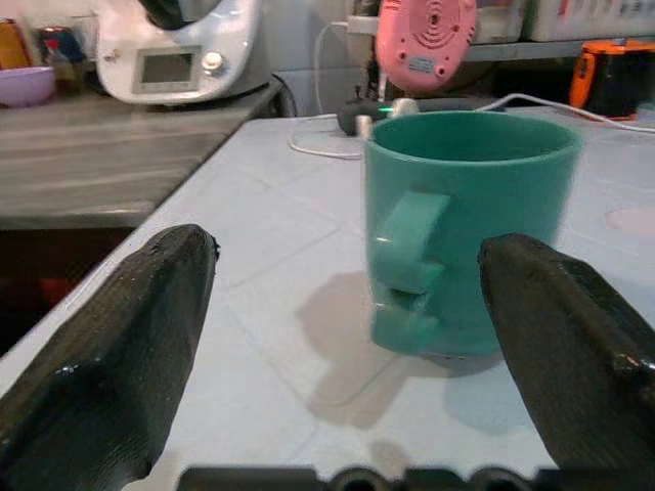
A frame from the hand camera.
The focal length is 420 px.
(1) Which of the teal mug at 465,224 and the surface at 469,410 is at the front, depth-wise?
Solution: teal mug at 465,224
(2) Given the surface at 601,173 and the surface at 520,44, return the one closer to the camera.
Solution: surface at 601,173
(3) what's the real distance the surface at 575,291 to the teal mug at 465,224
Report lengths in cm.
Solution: 7.6
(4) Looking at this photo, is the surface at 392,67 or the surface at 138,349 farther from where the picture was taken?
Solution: surface at 392,67
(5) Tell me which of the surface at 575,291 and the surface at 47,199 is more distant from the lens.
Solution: surface at 47,199
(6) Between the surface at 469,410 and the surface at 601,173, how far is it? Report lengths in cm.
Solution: 31.2
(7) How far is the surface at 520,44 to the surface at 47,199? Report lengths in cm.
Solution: 62.3
